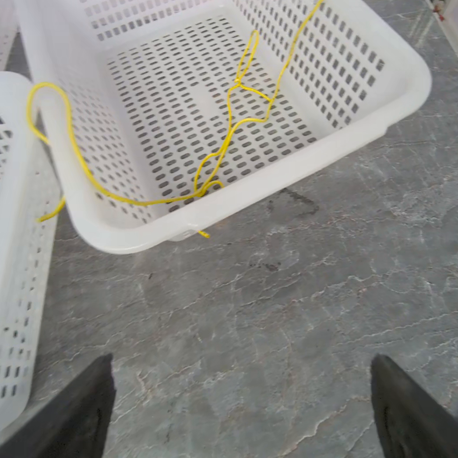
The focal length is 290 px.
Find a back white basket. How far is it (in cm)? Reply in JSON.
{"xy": [139, 23], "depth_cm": 38.7}
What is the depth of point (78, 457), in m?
0.080
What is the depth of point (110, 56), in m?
0.378
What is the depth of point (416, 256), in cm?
26.4
